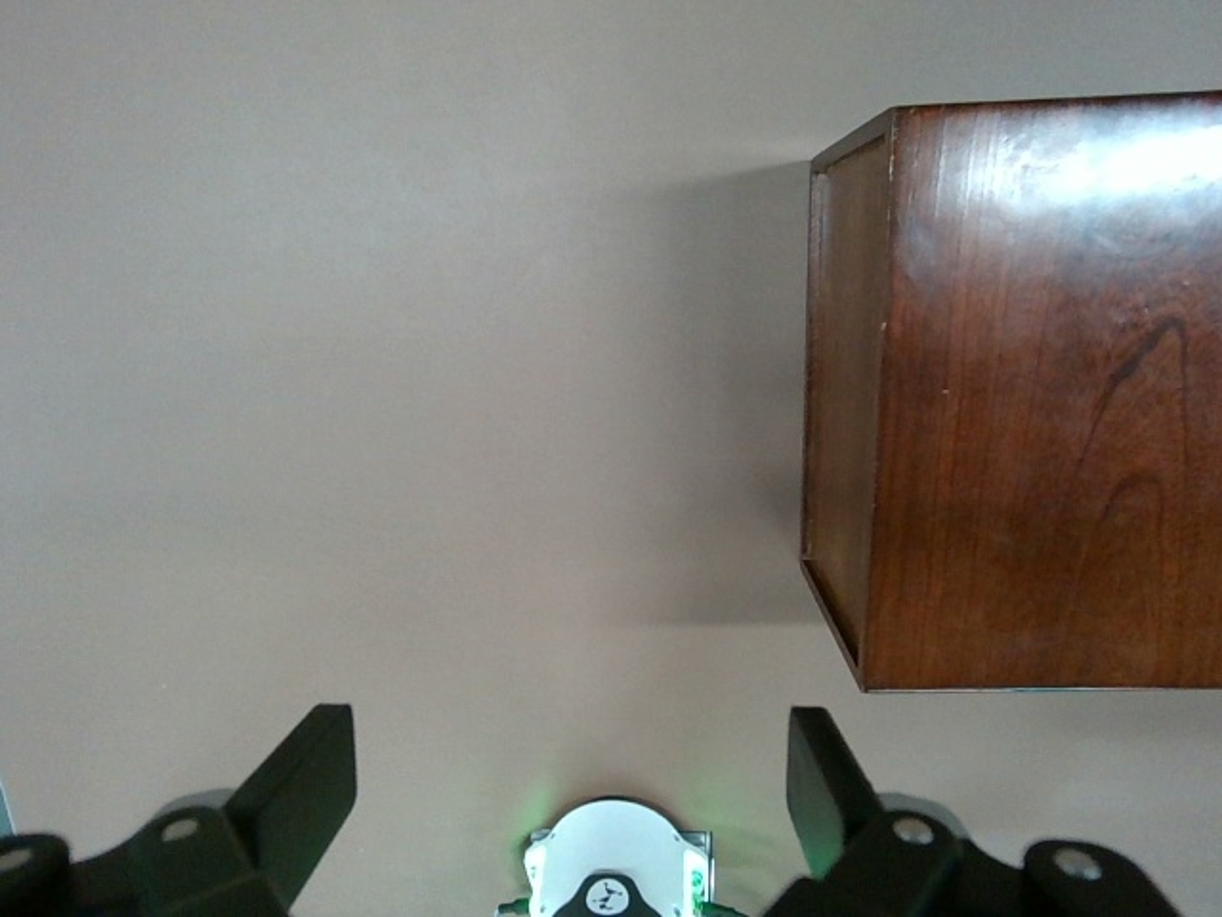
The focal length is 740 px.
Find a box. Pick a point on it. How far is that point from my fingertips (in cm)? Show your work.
Where the fingertips would meet: at (570, 746), depth ~ 16.4 cm
Box: at (1032, 383), depth ~ 41.6 cm
Ahead = object depth - fingertip depth = 41.6 - 16.4 = 25.2 cm
Right of the fingertips ~ 24.5 cm
Down from the fingertips ~ -11.0 cm
Total distance = sqrt(ahead**2 + right**2 + down**2) = sqrt(25.2**2 + 24.5**2 + (-11.0)**2) = 36.8 cm
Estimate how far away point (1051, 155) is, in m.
0.386
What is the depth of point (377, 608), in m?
0.710
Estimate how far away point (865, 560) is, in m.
0.454
